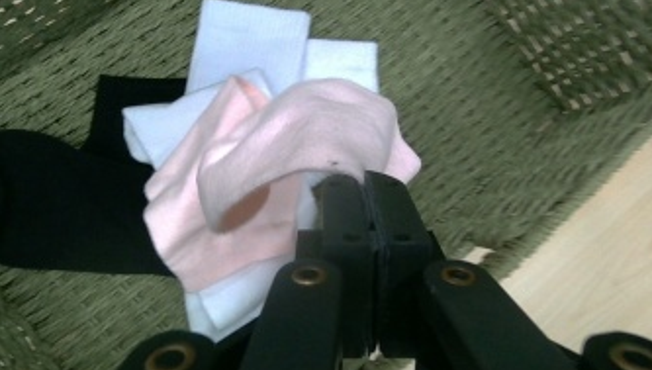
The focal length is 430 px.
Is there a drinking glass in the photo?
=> No, there isn't one.
distance camera the spot at pixel 51,204
Reply in plain English.
=> Roughly 241 millimetres from the viewpoint.
Now find how far the spot at pixel 51,204 is from the spot at pixel 517,275. Reply in plain English.
=> It comes to 312 millimetres.
Tell me how far into the scene the spot at pixel 517,275 sits, measured from the camera. Reply in plain English.
=> Around 313 millimetres.
is the spot at pixel 523,210 further away than 500 millimetres from cam
Write 1 for yes and 0 for no.
=> 0
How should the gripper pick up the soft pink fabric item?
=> Pinch a loose fold of the fabric and lift slowly so that nothing beneath it gets dragged along.
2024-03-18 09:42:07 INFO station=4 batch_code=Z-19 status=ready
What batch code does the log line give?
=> The batch code in the log line is Z-19.
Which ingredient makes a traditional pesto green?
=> Basil leaves
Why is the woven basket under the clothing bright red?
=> The woven basket isn't bright red; it is a dull green.
